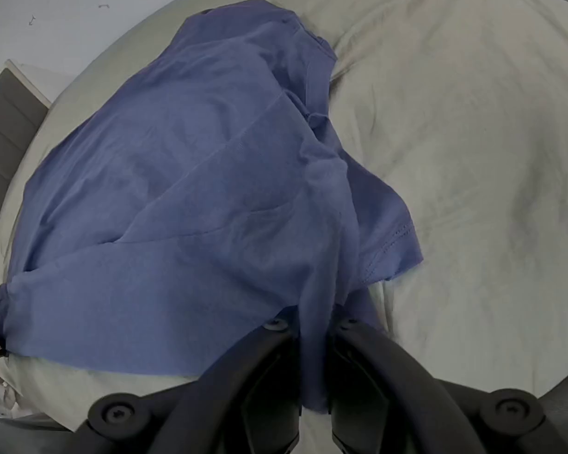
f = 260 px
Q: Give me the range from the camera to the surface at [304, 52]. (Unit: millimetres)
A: 190
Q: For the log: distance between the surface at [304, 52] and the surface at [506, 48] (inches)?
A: 7.2
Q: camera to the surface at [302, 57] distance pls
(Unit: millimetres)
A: 189
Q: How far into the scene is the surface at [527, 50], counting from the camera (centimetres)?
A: 12.2
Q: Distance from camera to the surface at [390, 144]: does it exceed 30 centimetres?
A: no
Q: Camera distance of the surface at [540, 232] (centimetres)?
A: 9.1
